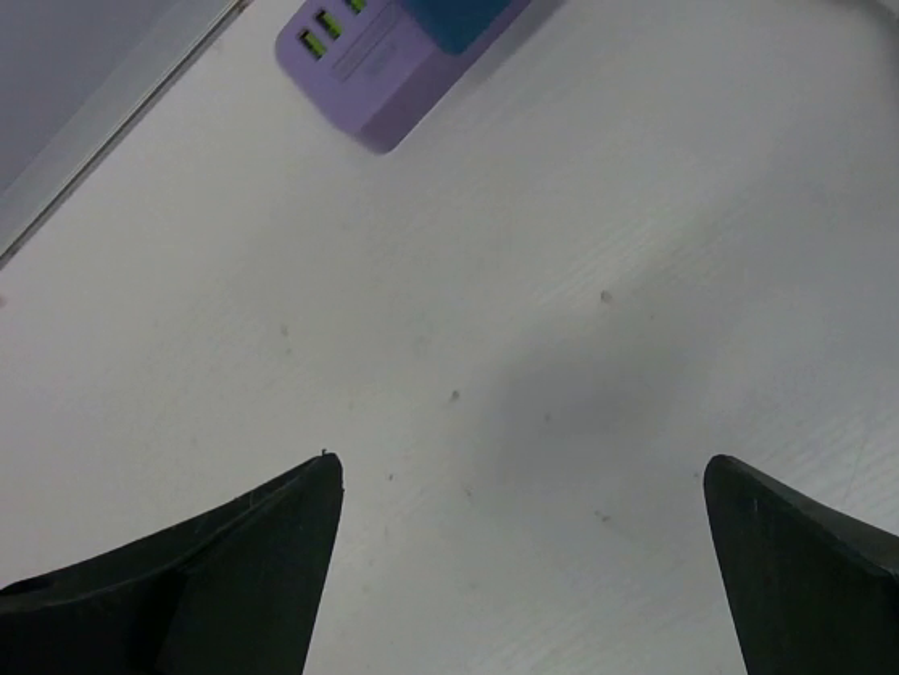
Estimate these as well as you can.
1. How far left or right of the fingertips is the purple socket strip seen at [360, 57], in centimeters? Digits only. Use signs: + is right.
-6.4
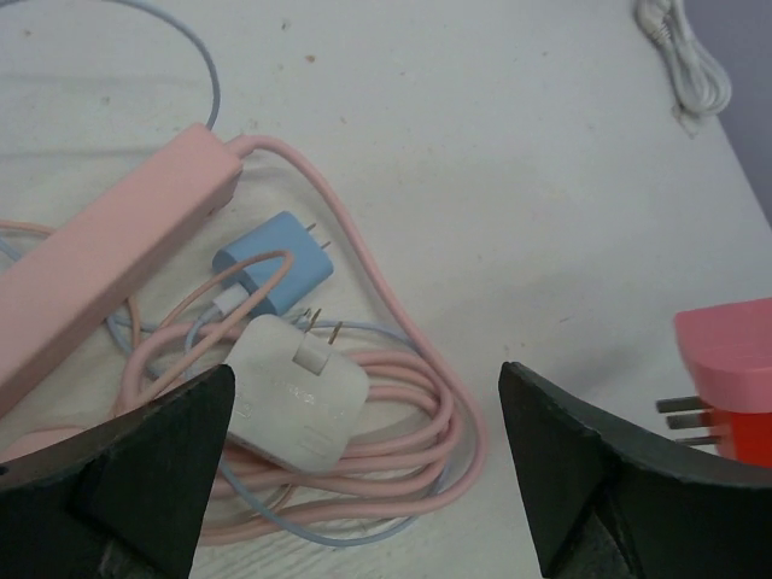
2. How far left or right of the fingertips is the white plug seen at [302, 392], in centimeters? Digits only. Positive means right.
-3.2
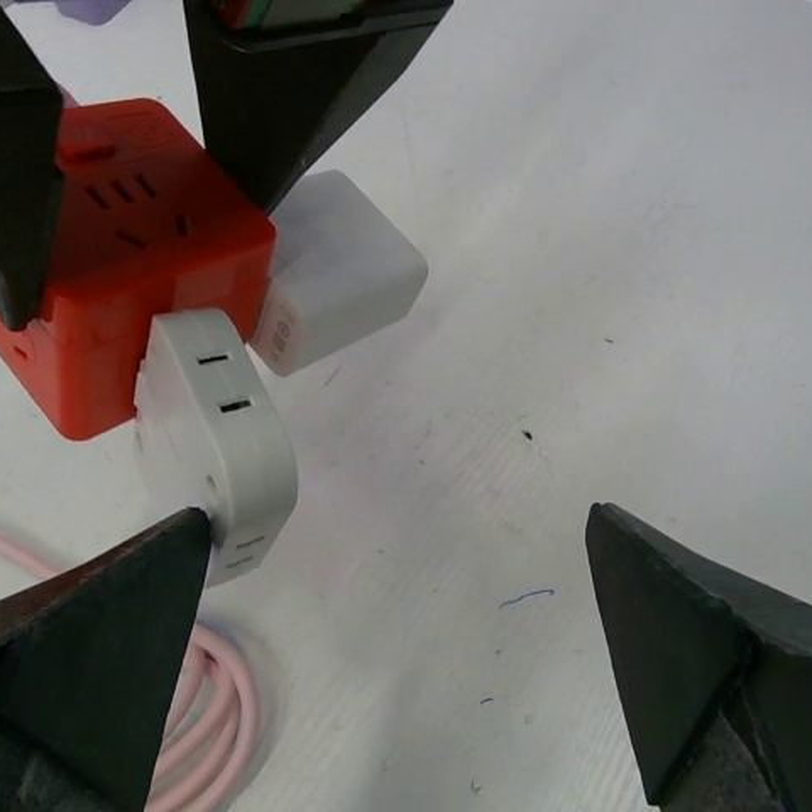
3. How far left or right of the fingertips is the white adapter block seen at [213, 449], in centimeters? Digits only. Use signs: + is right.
-3.8
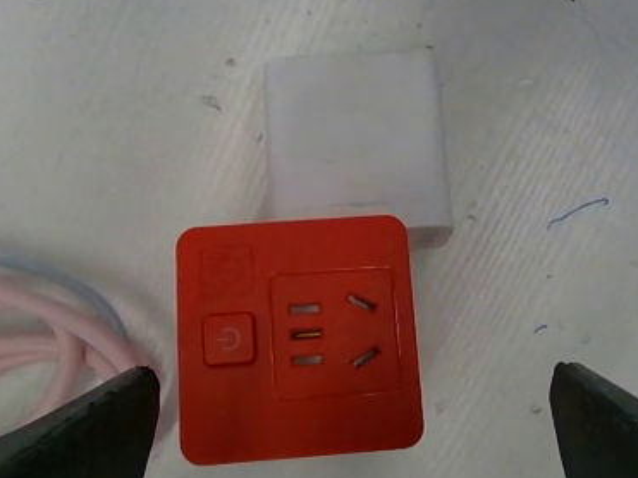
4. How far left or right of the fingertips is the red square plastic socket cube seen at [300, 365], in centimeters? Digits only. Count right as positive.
-1.4
